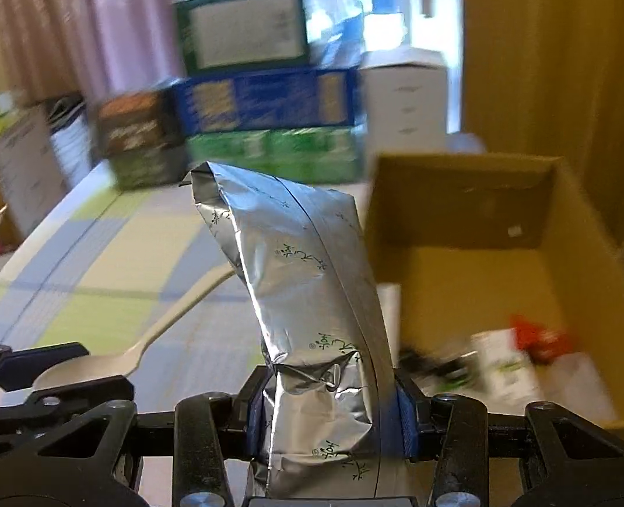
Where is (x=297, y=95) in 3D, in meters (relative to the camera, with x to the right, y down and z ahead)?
(-0.022, -0.227, 0.603)

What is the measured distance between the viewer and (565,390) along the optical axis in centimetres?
28.6

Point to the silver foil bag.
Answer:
[307, 301]

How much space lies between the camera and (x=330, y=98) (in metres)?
0.596

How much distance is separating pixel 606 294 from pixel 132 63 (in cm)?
179.8

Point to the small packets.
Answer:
(512,359)

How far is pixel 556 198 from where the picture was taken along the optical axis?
43.8 cm

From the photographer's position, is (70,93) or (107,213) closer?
(107,213)

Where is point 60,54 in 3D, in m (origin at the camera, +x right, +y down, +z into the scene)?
(-1.116, -0.888, 1.555)

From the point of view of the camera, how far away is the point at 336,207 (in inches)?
5.71

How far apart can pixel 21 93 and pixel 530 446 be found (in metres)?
1.836

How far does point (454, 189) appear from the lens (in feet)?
1.547

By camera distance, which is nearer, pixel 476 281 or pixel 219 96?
pixel 476 281

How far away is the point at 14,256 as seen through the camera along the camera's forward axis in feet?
2.083

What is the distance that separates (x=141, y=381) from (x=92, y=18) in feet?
5.405

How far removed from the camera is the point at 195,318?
18.97 inches

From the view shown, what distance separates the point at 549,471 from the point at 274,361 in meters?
0.066

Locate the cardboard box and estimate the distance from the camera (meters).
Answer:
(581, 242), 0.366 meters

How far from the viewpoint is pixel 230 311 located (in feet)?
1.590

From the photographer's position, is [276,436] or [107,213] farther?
[107,213]
